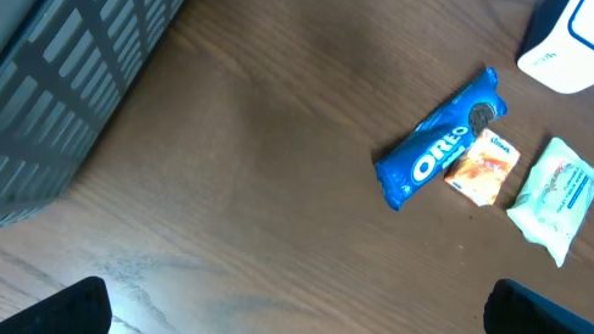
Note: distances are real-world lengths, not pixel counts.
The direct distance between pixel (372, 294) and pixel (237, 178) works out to 7 inches.
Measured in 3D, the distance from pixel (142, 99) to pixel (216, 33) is 4 inches.
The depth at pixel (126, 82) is 13 inches.
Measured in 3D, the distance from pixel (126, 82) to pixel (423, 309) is 15 inches.
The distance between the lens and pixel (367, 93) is 17 inches.
